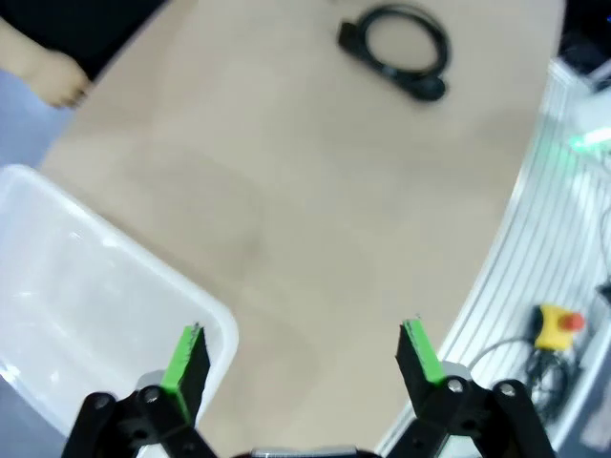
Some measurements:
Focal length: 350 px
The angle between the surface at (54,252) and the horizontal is 1°.
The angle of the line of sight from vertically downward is 8°.
